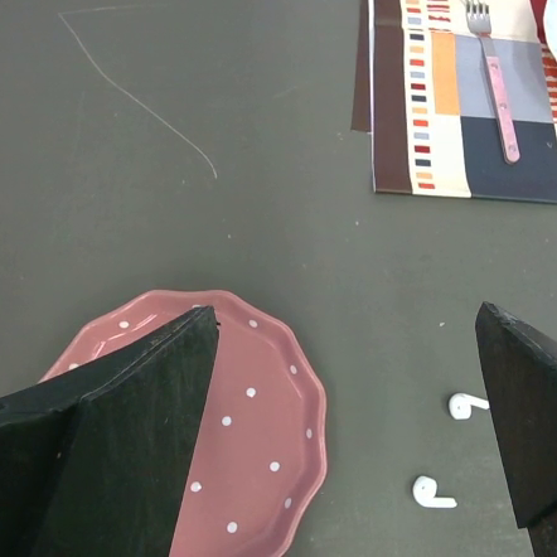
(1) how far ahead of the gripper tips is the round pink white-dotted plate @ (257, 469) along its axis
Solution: 0.7 inches
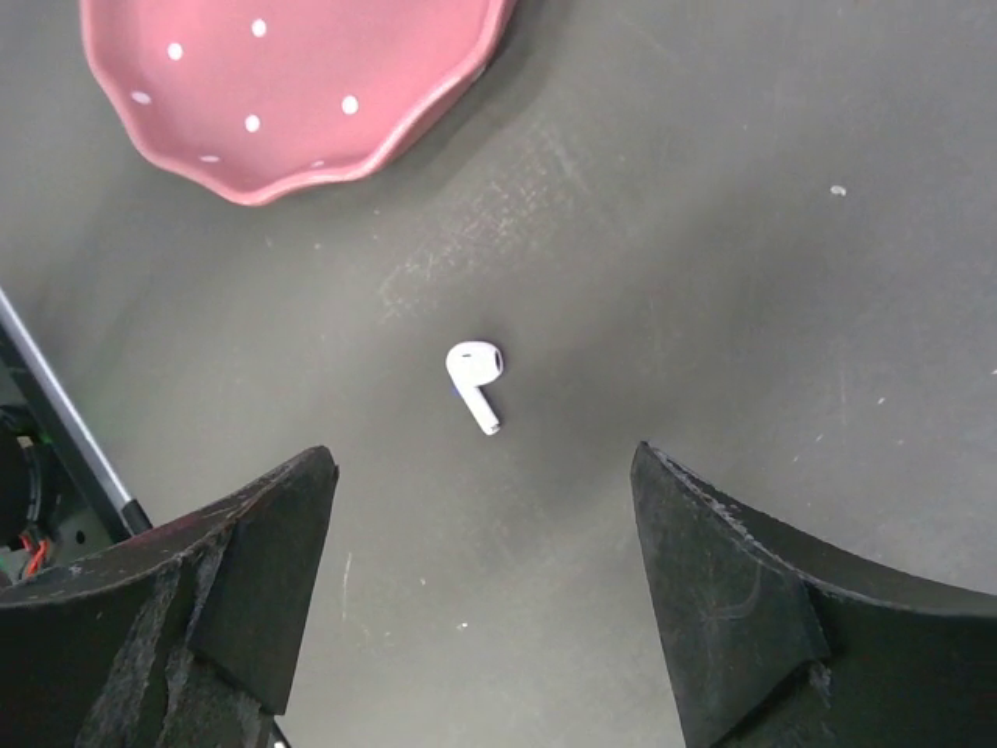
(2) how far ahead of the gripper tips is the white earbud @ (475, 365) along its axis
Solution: 2.1 inches
